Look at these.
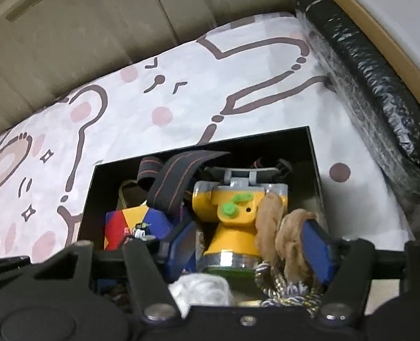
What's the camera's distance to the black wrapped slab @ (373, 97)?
Approx. 21.0cm
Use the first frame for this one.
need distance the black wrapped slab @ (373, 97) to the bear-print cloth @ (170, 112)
Approx. 24.9cm
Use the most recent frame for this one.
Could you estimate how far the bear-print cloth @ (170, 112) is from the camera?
Approx. 38.0cm
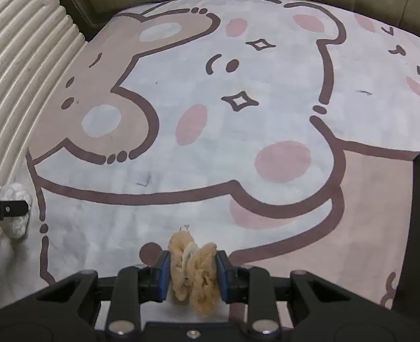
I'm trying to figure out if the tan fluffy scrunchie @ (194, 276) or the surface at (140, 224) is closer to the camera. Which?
The tan fluffy scrunchie @ (194, 276)
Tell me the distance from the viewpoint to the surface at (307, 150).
Approx. 20.9cm
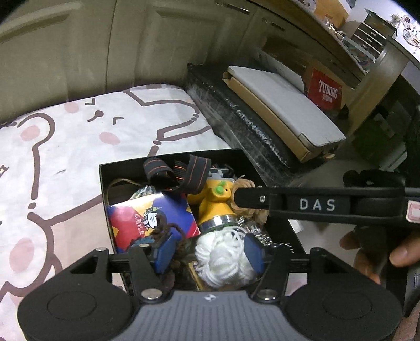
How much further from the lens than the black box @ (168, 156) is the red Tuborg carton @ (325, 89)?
Approx. 23.9cm
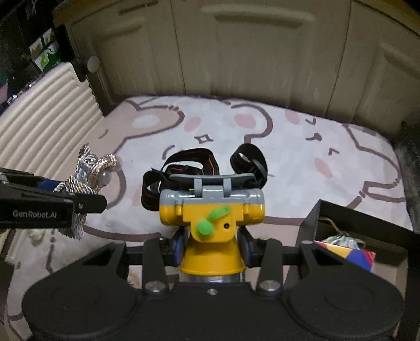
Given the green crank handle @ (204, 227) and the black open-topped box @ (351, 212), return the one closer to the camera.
The green crank handle
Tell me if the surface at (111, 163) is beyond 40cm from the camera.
No
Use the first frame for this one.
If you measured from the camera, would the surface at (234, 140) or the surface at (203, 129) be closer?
The surface at (234, 140)
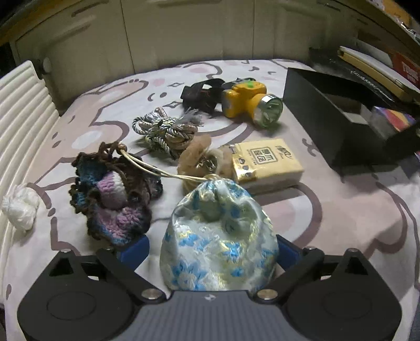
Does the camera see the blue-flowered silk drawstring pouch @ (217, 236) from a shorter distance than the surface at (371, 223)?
Yes
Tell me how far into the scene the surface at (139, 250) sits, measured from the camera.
Approx. 11.6cm
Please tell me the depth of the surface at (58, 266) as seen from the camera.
Approx. 6.8cm
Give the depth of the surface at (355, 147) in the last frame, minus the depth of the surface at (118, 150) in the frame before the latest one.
-17.9cm
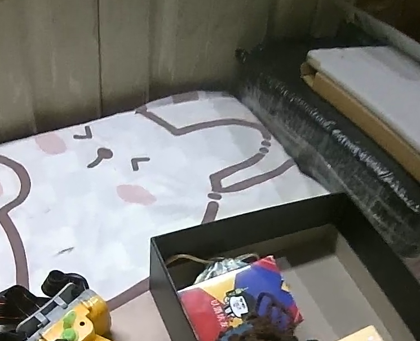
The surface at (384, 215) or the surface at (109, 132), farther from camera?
The surface at (109, 132)
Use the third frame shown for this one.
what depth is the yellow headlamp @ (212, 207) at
Approx. 23.3cm
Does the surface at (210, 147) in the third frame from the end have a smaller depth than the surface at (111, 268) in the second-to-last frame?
No
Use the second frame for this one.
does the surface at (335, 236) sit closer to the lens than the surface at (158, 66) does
Yes
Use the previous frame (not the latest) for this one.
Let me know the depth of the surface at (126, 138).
Approx. 26.8cm
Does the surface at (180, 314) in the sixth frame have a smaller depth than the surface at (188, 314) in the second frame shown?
No
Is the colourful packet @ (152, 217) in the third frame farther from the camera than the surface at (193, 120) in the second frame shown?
No
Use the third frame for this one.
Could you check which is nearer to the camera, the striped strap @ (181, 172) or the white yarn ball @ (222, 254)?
The white yarn ball
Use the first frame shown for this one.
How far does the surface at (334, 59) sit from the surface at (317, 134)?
Approx. 7.8cm
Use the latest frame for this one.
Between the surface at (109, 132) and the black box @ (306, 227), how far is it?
Approx. 26.7cm
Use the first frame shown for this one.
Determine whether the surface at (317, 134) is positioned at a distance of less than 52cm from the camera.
Yes
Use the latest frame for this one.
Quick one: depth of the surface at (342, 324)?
Approx. 35.2cm
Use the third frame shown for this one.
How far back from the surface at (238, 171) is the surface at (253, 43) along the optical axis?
Approx. 15.1cm
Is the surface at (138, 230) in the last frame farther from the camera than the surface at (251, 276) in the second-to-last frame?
Yes
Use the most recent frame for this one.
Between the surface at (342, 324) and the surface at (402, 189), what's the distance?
Approx. 15.6cm
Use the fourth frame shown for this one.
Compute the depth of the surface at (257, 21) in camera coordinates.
Approx. 26.9cm
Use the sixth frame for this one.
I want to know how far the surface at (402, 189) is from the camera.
Approx. 40.7cm
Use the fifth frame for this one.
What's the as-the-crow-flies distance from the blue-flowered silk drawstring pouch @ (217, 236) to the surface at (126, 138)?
Approx. 22.7cm
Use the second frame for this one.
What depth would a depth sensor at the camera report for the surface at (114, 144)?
Approx. 25.0cm
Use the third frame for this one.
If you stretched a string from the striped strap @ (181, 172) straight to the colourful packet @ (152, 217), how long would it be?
Approx. 5.7cm
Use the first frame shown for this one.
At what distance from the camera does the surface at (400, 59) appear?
Approx. 17.8cm
